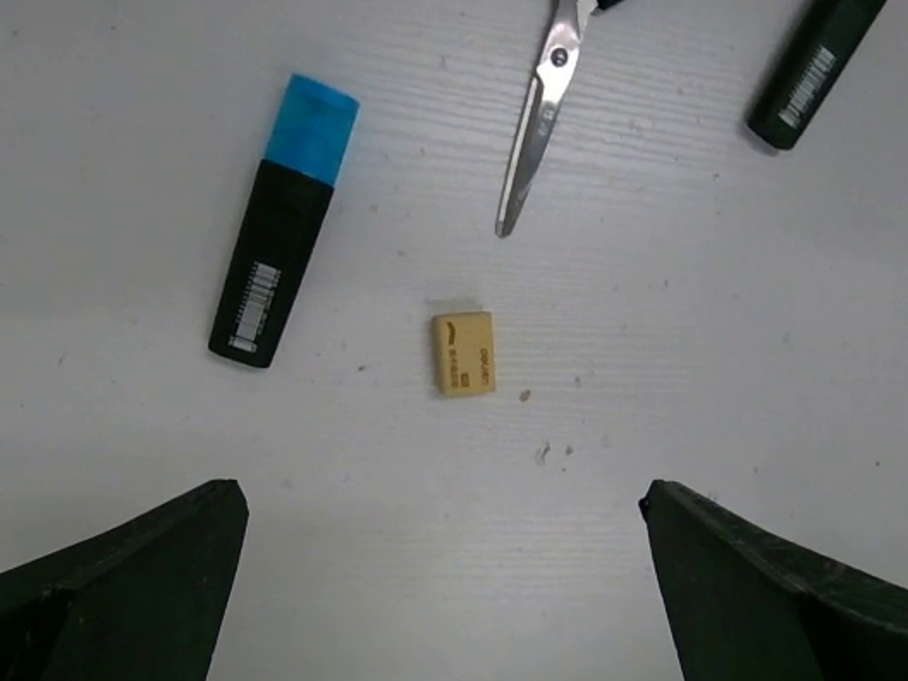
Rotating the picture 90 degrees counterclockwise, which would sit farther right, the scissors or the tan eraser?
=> the tan eraser
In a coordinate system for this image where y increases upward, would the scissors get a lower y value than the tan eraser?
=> no
